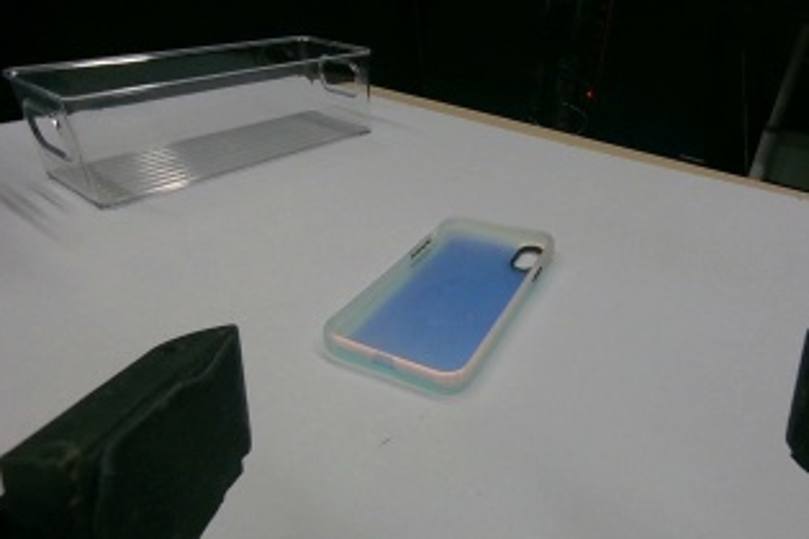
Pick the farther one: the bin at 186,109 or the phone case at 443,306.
The bin.

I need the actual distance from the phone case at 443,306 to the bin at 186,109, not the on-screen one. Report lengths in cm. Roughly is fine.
25 cm.

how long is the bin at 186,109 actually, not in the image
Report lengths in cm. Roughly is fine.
26 cm.

